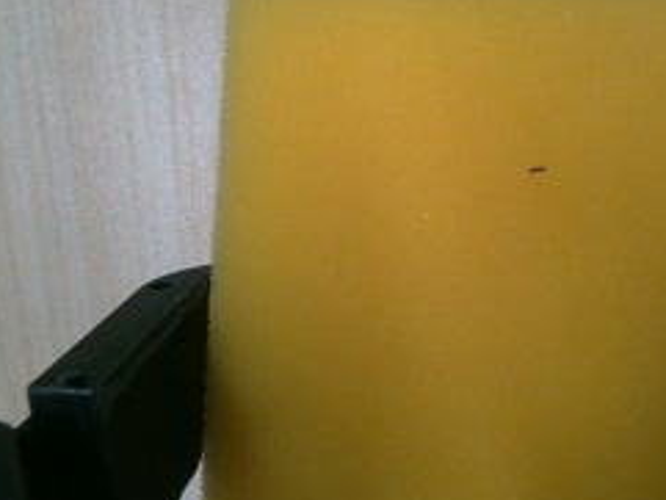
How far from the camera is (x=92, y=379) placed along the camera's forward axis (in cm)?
6.7

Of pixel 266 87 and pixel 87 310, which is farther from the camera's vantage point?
pixel 87 310

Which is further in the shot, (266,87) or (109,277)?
(109,277)

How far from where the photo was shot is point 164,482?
0.077 metres

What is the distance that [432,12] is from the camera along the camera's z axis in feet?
0.246

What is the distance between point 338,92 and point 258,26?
0.048 ft

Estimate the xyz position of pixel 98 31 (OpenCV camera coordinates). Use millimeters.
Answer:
(-46, -43, 124)

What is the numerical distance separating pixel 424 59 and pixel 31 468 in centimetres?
6.5

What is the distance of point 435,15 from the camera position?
0.246 feet

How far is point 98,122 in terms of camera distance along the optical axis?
12.3 centimetres

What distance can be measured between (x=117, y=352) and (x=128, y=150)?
59 millimetres

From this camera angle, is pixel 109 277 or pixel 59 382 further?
pixel 109 277

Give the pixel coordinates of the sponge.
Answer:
(479, 200)

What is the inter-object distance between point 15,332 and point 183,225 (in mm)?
39

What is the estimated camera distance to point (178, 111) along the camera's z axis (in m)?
0.120

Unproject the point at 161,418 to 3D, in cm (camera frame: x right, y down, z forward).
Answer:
(-2.1, 2.1, 7.6)

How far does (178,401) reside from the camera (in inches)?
3.16

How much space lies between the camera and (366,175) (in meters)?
0.075
